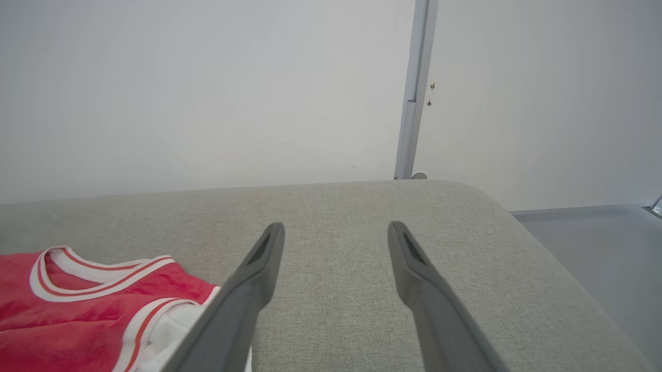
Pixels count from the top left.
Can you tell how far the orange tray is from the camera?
I don't see the orange tray anywhere in the frame.
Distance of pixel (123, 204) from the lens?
Around 15.6 inches.
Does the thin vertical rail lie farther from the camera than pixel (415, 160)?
No.
